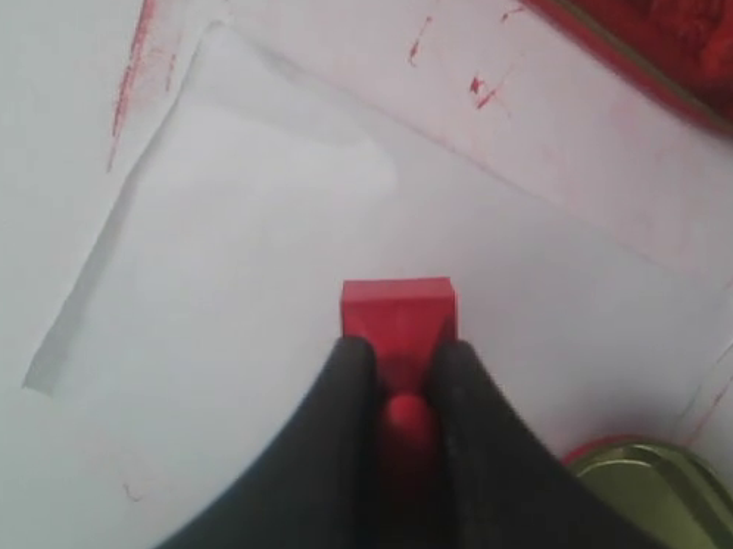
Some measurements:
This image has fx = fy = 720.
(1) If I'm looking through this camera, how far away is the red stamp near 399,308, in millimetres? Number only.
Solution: 117
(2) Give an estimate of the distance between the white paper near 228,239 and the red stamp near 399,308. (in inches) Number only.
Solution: 2.6
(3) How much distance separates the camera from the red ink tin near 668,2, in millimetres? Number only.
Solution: 155
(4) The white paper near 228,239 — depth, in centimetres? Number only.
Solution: 17.0
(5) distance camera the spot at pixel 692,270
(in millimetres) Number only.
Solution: 173
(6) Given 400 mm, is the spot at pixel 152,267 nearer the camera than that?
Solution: yep
